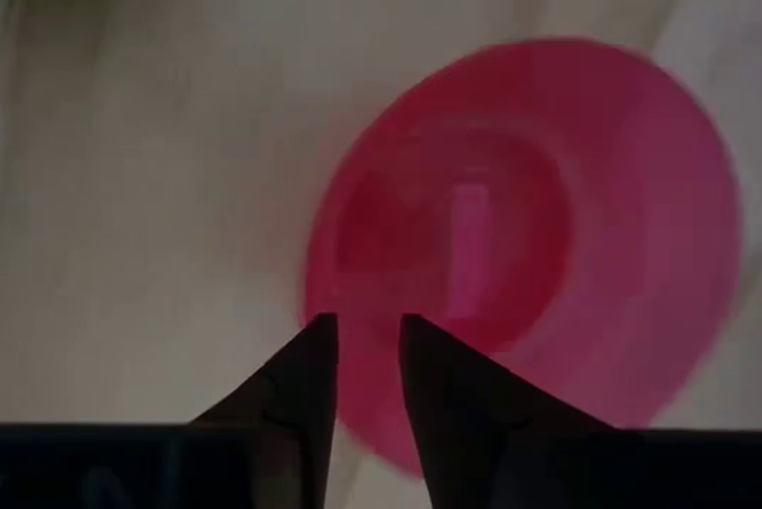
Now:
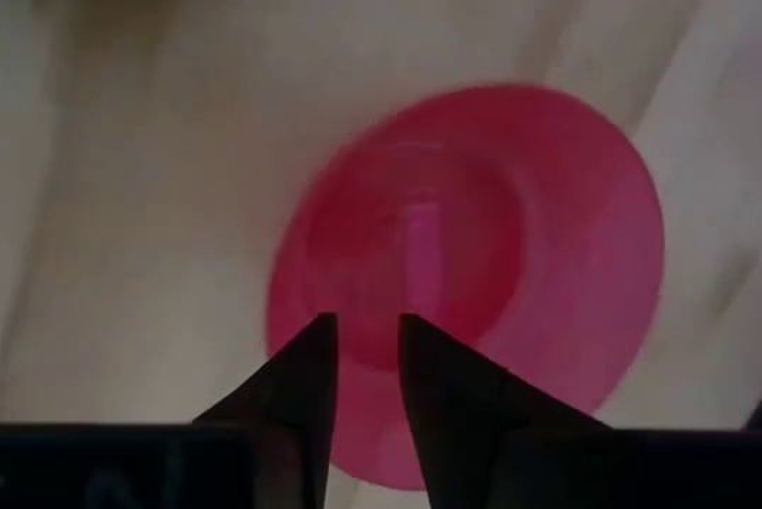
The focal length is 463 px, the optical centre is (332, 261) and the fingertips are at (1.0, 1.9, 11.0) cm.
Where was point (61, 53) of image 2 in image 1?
[9, 57]
